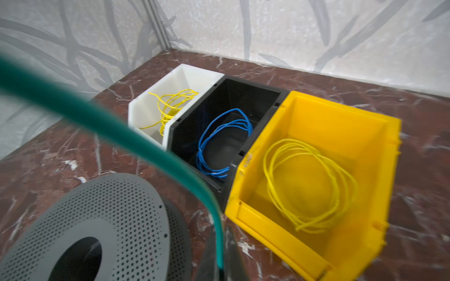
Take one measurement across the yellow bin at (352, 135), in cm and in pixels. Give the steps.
True size ≈ 18.4 cm
Edges: (293, 268), (338, 103)
Apparent size = √((338 − 293)² + (268 − 103)²) = 171 px
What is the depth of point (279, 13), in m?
0.372
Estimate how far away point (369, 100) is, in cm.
29.4
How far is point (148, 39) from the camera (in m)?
0.638
